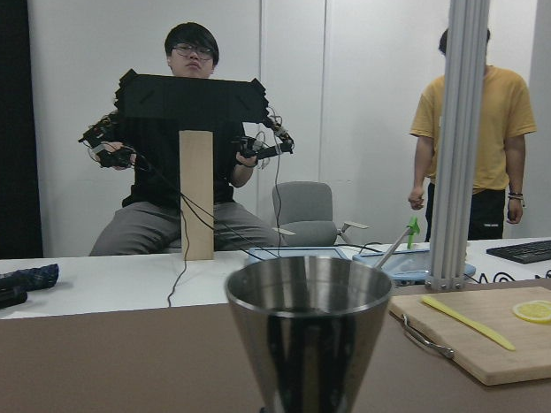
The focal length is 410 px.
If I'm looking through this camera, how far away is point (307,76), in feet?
8.7 ft
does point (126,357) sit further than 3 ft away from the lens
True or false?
false
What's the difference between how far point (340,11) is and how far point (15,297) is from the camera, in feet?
5.7 ft
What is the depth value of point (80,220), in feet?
7.8 ft
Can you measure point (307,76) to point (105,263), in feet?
6.2 ft
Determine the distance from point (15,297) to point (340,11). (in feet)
8.1 ft
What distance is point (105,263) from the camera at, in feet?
4.0 ft
